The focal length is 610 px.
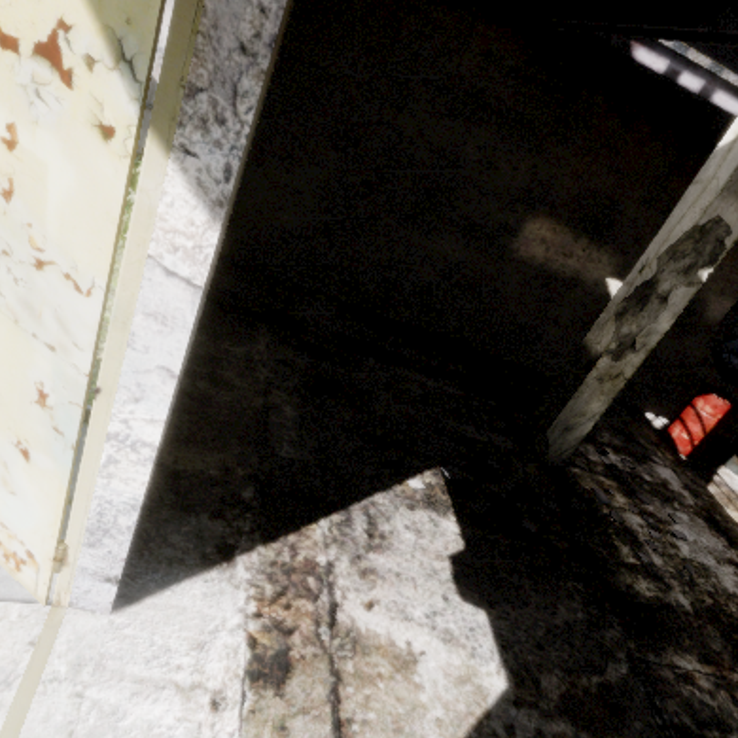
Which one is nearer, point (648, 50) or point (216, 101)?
point (216, 101)

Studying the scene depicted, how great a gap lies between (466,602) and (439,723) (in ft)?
3.83

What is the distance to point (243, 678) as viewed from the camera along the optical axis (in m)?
3.26

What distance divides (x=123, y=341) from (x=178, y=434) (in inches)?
103

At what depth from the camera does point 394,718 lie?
11.3 feet

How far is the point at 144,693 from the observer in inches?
116

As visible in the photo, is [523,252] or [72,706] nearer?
[72,706]

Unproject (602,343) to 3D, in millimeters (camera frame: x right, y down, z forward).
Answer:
(2449, -215, 6622)

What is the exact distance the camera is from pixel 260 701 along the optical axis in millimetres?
3183

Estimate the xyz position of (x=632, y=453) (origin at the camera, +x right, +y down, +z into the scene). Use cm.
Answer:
(376, 127, 880)

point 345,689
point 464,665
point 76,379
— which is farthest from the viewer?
point 464,665

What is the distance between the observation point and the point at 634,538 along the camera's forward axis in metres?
6.64

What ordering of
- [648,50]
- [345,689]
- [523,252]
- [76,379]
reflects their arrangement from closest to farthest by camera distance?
[76,379]
[345,689]
[648,50]
[523,252]

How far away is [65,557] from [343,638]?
1828mm

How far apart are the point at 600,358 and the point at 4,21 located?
5.82 m

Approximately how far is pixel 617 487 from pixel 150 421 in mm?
6535

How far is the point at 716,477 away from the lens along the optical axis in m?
9.36

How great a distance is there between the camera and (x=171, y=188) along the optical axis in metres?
2.22

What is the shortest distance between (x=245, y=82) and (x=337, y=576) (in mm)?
3285

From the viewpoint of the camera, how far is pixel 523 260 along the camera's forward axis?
362 inches

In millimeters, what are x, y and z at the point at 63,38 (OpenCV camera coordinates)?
(-1031, -1087, 2141)

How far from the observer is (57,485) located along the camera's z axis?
2778mm

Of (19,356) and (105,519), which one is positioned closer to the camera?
(19,356)
